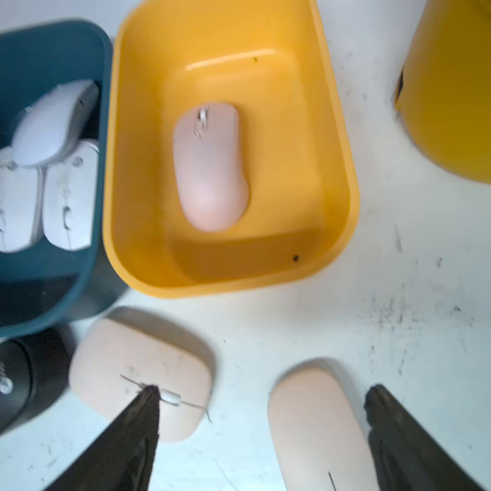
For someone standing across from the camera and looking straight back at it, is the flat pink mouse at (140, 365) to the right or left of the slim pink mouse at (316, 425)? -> right
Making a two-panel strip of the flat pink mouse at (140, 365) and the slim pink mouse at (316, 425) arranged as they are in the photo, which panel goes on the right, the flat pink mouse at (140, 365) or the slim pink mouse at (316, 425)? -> the slim pink mouse
